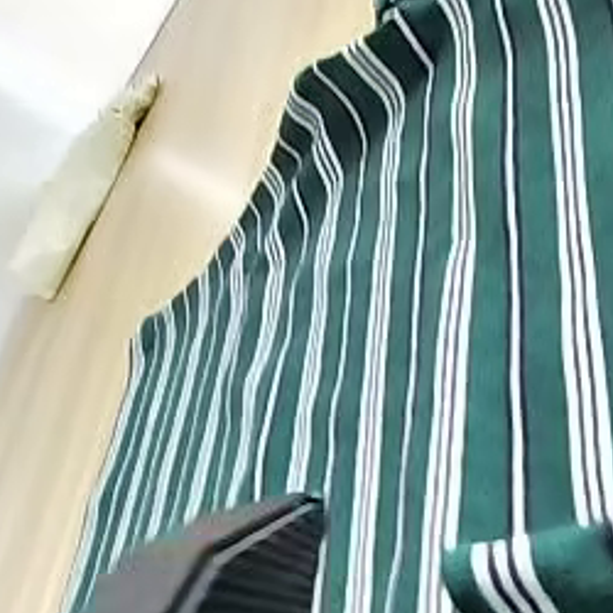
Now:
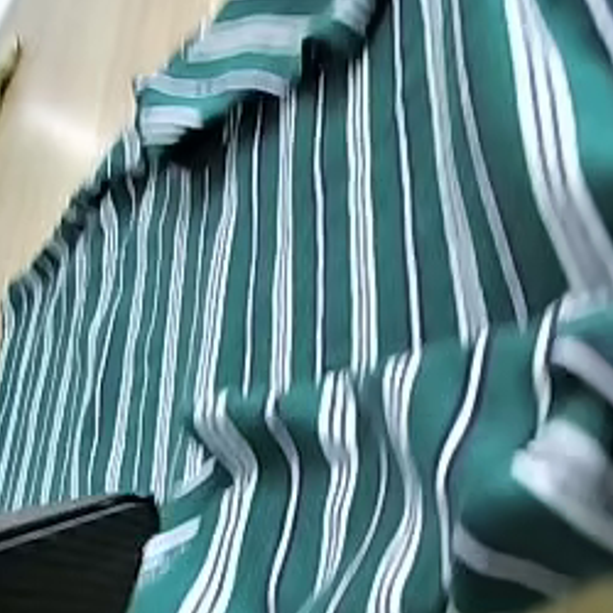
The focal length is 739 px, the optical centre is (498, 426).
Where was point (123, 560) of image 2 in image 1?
on the gripper
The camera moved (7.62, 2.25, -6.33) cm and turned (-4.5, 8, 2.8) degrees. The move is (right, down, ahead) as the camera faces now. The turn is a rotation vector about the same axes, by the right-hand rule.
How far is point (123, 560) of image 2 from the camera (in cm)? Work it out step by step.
Same point in image 1: it moves with the camera, so can't triangulate
Estimated depth ≈ 8.7 cm
